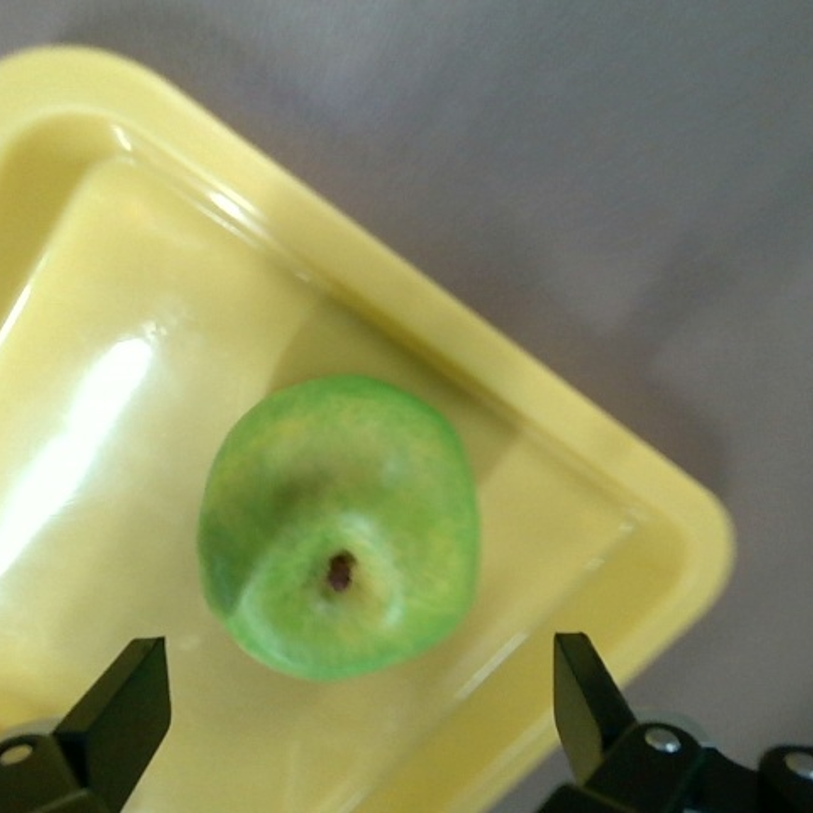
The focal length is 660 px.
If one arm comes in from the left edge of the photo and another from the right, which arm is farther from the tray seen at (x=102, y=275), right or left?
right
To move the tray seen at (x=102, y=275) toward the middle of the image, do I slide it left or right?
right
